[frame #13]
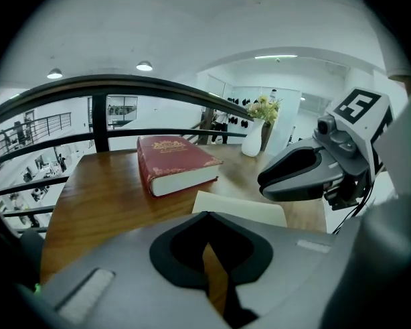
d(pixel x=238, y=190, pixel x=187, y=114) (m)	2.15
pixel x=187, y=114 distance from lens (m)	2.02
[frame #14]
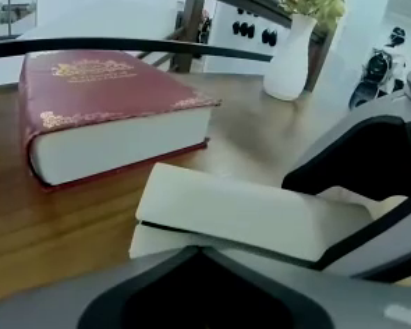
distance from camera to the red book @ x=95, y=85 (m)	0.19
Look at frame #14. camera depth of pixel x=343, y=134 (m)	0.14
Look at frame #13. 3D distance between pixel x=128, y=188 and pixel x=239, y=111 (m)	0.82
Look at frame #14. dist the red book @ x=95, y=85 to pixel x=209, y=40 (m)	4.05
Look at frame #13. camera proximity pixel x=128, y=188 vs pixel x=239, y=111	pixel x=128, y=188
